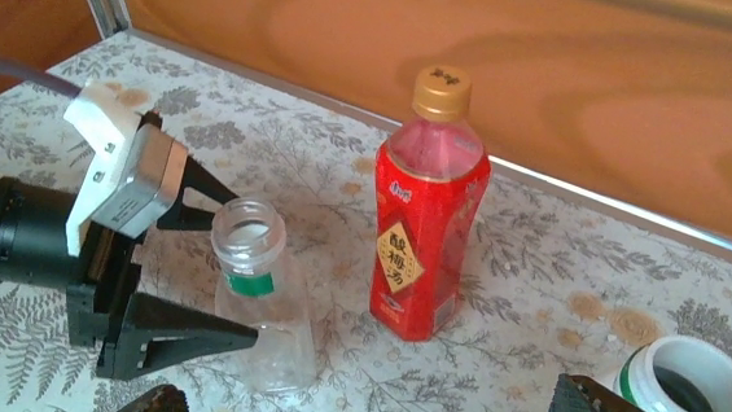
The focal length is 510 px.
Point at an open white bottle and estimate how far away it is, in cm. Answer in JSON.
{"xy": [632, 376], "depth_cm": 18.4}
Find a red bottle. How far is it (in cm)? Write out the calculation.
Position in the image: (428, 231)
Edges: (375, 189), (474, 216)
Size in the image = √((474 − 375)² + (216 − 189)²) = 103 px
Actual size ≈ 6.4 cm
Distance from the camera = focal length × actual size / size in the image = 510 × 6.4 / 103 = 31.7 cm
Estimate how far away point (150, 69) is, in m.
0.676
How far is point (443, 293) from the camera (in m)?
0.370
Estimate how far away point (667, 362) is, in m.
0.185
